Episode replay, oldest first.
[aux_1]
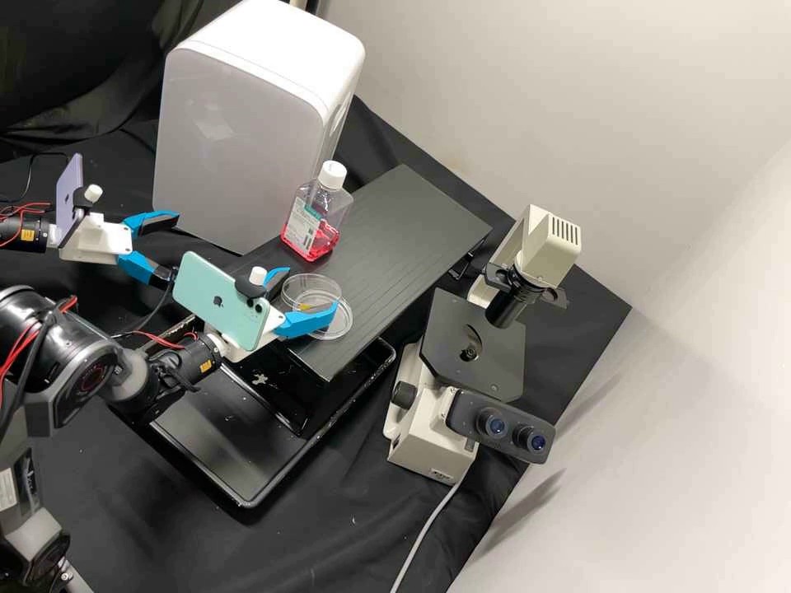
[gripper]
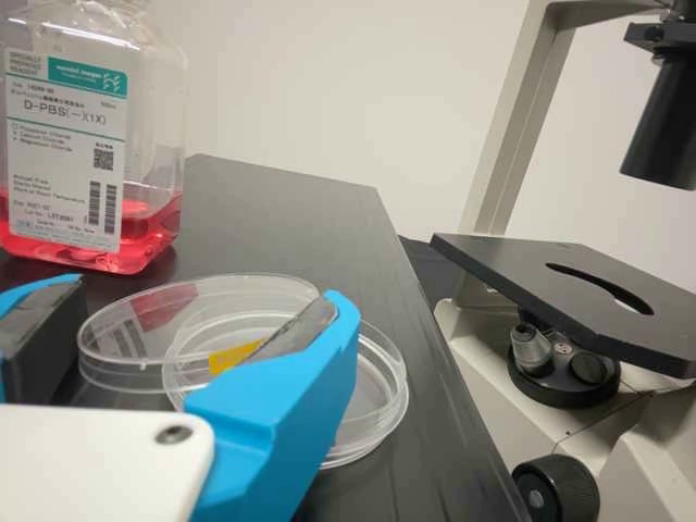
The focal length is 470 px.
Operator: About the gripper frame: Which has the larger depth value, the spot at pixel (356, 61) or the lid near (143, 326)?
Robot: spot at pixel (356, 61)
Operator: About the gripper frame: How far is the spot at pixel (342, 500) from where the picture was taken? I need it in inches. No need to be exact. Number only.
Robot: 6
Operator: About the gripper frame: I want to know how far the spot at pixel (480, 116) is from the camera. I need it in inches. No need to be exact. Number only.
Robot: 43
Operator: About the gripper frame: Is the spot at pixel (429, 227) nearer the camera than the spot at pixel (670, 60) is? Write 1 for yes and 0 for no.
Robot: 0
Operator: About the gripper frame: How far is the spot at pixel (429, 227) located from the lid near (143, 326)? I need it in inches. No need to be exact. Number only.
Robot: 40
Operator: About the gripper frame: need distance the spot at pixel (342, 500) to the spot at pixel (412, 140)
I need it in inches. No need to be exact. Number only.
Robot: 41
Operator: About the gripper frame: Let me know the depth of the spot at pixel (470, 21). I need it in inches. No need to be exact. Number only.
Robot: 41
